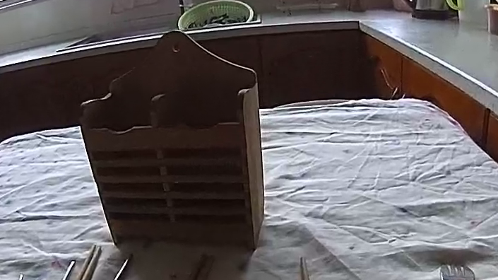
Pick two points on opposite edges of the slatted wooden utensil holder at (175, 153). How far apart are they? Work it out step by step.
True span ≈ 18.8 cm
Edges: (164, 34), (177, 241)
Span in the image = √((177 - 164)² + (241 - 34)²) = 207 px
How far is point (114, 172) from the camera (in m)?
0.38
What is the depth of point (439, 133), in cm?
56.0
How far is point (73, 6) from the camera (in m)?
1.96
